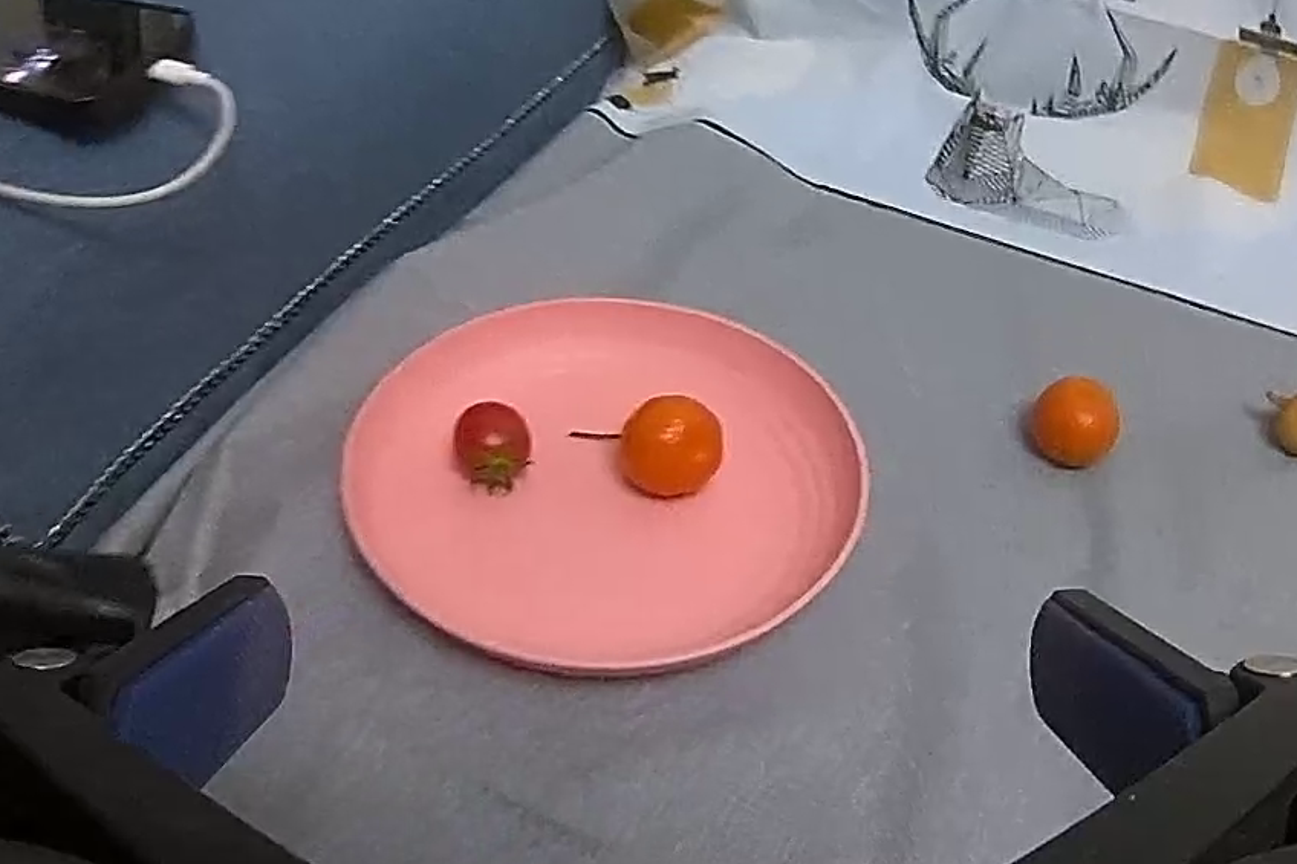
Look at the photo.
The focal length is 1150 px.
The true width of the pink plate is 19.9 cm.
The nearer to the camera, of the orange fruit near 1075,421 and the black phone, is the black phone.
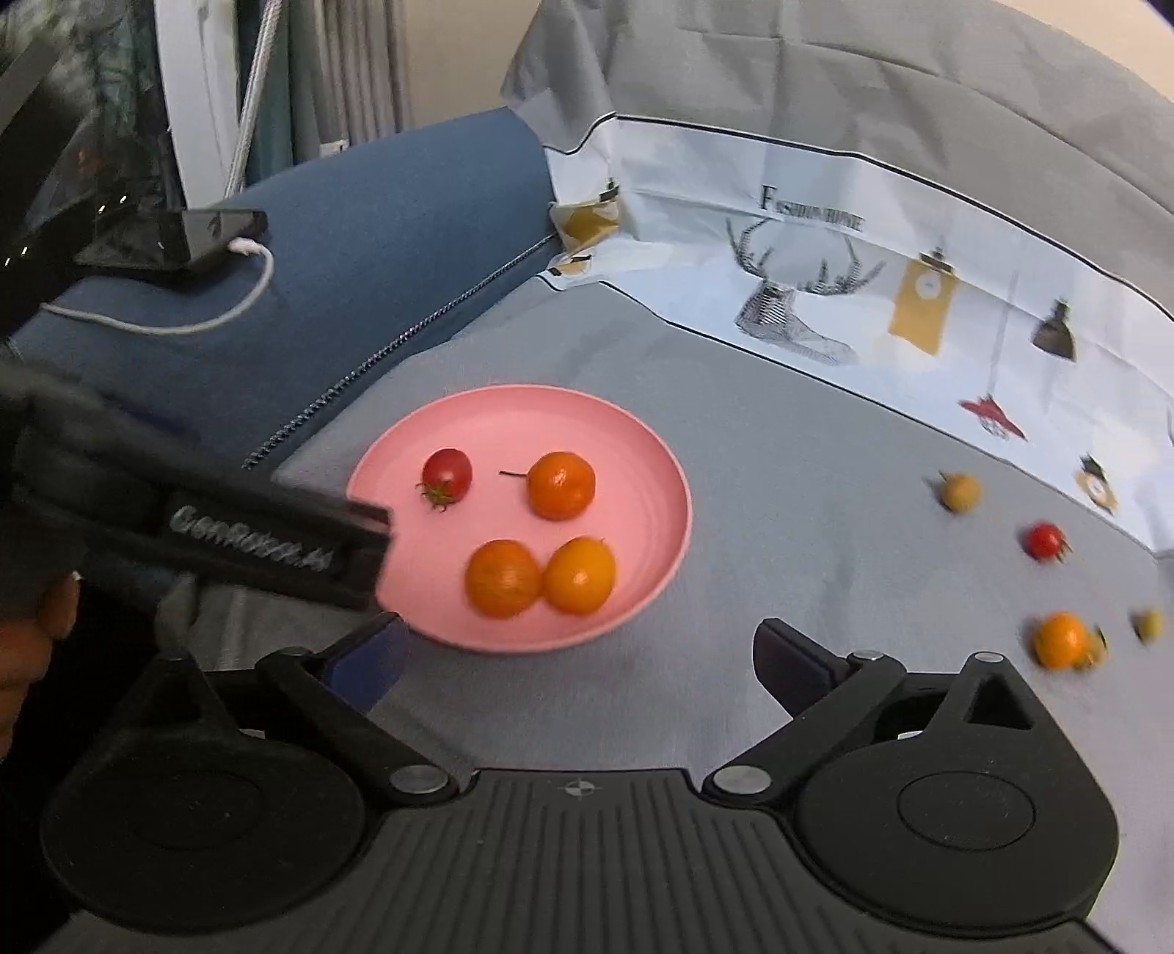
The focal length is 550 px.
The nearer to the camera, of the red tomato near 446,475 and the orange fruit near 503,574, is the orange fruit.
